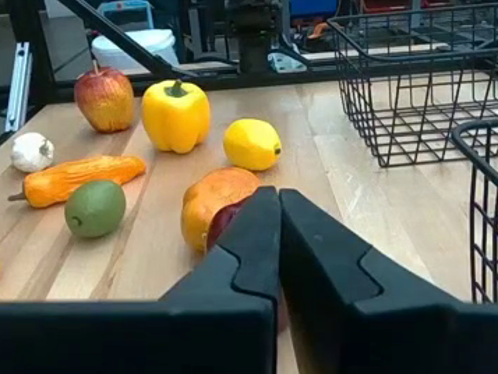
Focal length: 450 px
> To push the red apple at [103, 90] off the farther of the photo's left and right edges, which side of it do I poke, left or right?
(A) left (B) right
A
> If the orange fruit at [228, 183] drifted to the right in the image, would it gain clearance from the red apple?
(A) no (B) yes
B
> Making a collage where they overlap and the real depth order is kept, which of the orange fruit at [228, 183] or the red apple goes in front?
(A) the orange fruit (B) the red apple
A
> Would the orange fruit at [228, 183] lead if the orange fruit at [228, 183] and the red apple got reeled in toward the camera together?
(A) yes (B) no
A
